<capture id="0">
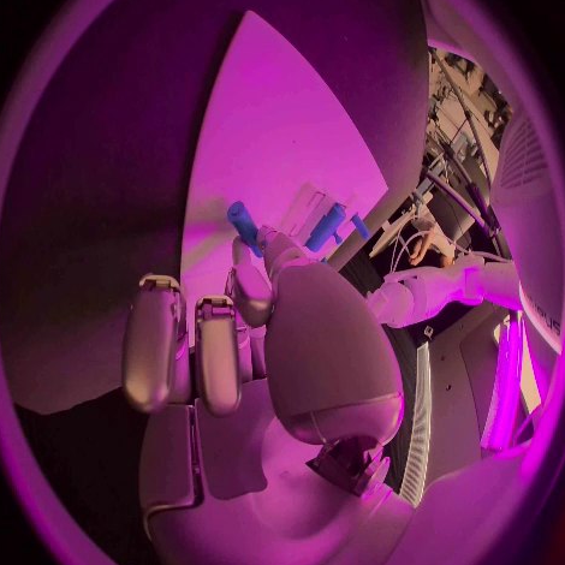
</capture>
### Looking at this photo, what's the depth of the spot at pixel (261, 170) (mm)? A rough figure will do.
108 millimeters.

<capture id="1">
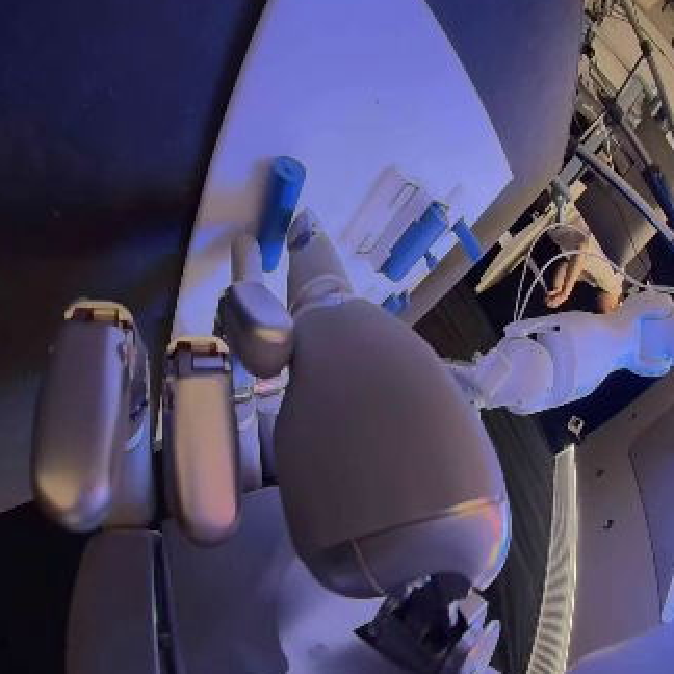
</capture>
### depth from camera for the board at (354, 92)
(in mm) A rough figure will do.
102 millimeters.

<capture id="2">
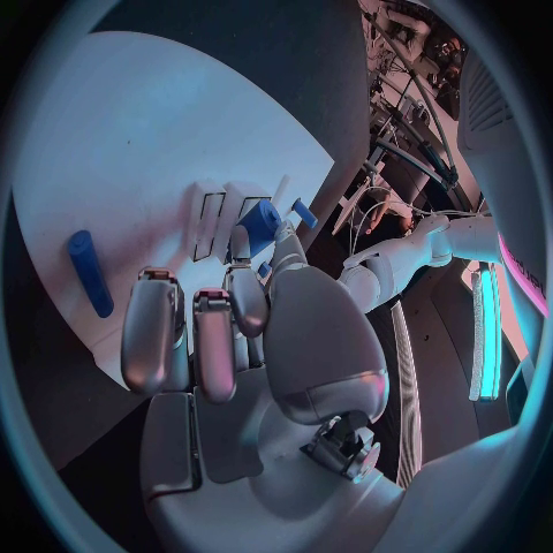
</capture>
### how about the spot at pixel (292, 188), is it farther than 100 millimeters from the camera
Yes.

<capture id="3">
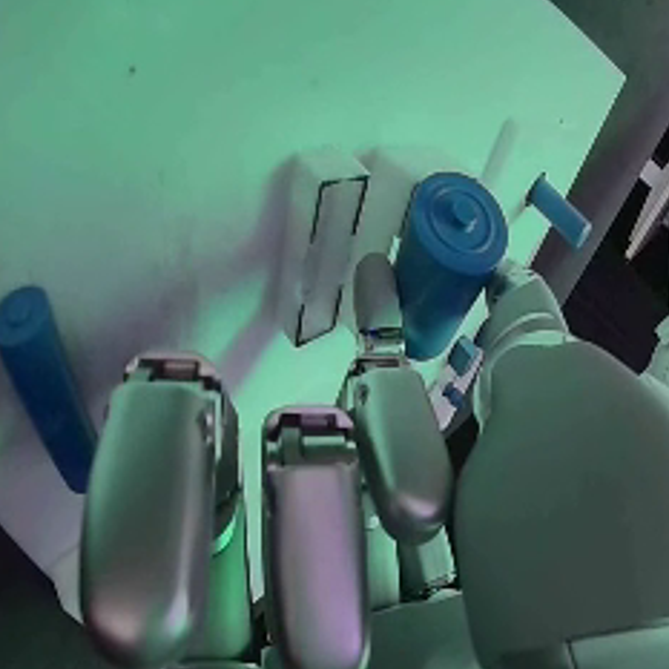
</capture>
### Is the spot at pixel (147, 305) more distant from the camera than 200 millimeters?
No.

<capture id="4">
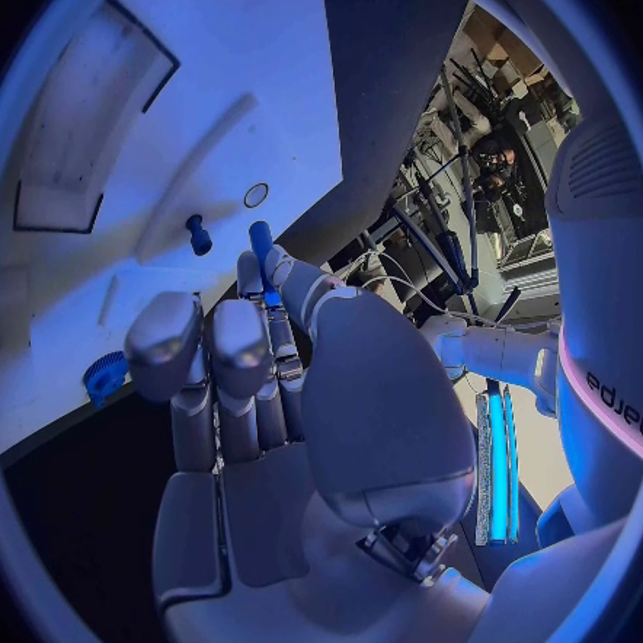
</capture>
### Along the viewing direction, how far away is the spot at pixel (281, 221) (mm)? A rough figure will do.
213 millimeters.

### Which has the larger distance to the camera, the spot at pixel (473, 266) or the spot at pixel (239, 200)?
The spot at pixel (473, 266).

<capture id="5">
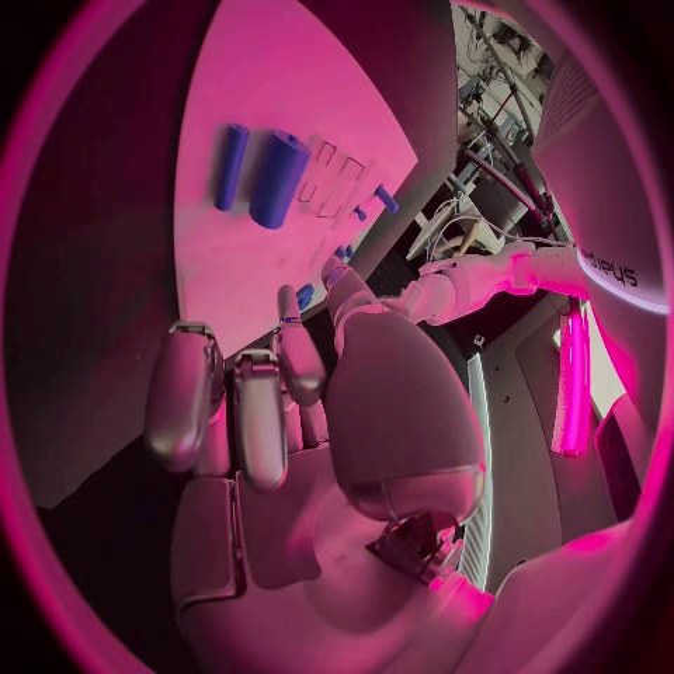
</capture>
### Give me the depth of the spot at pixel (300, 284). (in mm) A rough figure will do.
353 millimeters.

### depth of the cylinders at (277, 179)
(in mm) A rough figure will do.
115 millimeters.

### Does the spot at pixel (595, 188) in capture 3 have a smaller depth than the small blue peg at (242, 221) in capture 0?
No.

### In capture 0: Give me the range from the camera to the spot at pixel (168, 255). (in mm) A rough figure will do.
114 millimeters.

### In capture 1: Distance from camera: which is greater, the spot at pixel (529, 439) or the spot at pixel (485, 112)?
The spot at pixel (529, 439).

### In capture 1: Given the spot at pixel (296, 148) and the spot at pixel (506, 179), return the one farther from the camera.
The spot at pixel (506, 179).

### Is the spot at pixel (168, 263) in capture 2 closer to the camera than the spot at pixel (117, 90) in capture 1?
No.

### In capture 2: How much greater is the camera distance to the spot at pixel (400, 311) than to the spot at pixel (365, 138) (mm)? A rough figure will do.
1978 millimeters.

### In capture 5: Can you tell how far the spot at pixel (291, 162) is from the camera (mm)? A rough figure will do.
108 millimeters.

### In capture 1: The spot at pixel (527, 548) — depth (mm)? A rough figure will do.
1500 millimeters.

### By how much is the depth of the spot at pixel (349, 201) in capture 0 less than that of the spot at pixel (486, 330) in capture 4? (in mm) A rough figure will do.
108 millimeters.

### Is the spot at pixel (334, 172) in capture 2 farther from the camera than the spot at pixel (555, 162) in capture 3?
Yes.

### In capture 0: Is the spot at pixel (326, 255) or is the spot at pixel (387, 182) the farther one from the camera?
The spot at pixel (326, 255).

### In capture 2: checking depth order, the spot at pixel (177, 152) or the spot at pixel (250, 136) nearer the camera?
The spot at pixel (177, 152).

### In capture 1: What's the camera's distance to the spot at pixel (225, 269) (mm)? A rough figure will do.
140 millimeters.

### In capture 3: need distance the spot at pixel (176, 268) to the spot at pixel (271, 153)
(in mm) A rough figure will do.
36 millimeters.

